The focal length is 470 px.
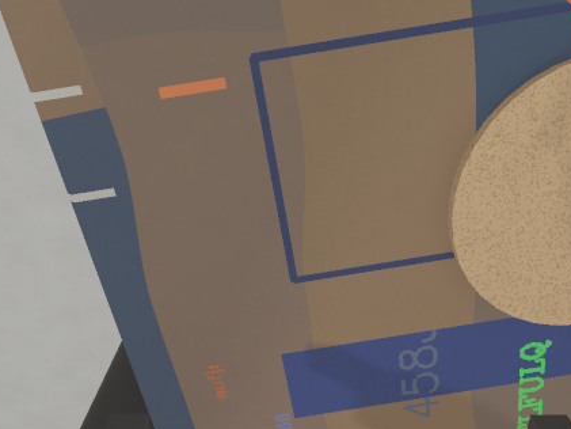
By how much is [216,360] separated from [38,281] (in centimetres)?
79.2

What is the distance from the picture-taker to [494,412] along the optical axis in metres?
0.188

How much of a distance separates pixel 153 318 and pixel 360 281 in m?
0.073

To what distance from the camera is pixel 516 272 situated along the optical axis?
6.25 inches

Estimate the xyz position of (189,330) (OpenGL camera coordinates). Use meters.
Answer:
(-0.034, -0.041, -0.170)

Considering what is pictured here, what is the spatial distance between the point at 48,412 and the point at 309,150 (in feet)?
3.396

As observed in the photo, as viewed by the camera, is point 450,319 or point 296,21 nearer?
point 296,21

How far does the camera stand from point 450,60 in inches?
5.36

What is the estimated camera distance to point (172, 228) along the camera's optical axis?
15.5cm

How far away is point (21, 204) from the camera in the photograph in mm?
796

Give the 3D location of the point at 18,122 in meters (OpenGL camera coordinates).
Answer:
(-0.409, 0.140, -0.746)

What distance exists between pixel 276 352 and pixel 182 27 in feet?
0.371

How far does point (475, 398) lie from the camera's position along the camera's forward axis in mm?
185

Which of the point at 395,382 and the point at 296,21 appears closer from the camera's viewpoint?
the point at 296,21

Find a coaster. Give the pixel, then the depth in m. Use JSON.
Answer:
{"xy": [562, 193], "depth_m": 0.148}

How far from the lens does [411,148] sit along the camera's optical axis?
146mm

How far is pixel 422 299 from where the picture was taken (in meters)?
0.167
